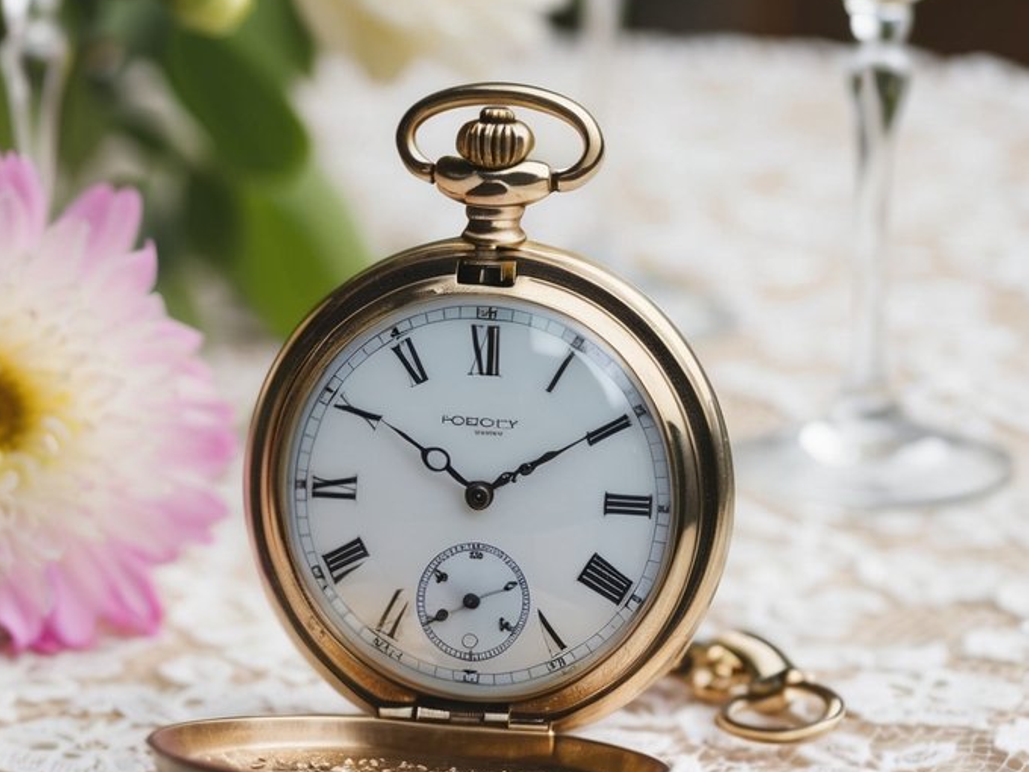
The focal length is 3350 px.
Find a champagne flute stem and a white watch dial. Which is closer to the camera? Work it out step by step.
Champagne flute stem: at (872, 191), depth ≈ 49.6 cm
White watch dial: at (480, 495), depth ≈ 38.7 cm
Depths: 38.7 < 49.6
Closer to the camera: white watch dial
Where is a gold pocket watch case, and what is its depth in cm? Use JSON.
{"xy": [475, 527], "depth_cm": 38.7}
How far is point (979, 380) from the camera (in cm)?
52.8
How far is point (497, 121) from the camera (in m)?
0.39
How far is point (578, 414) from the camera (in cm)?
38.7
